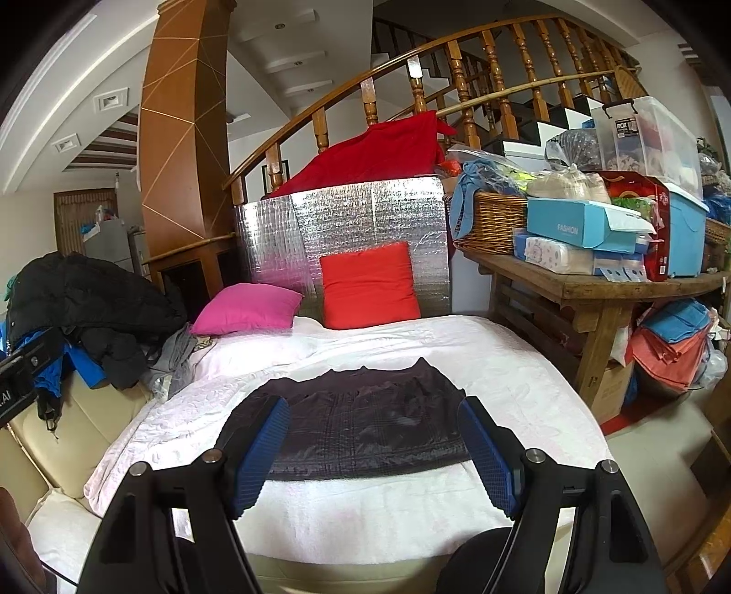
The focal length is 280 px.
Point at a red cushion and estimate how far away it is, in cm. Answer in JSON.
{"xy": [370, 286], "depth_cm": 114.1}
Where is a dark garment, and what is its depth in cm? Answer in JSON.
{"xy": [361, 423], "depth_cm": 45.9}
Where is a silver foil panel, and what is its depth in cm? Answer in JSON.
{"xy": [343, 220], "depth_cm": 118.4}
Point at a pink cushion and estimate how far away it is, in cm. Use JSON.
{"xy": [247, 309], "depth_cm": 87.6}
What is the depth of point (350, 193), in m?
1.13
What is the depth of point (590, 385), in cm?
63.0
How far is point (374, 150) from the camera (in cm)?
107.0
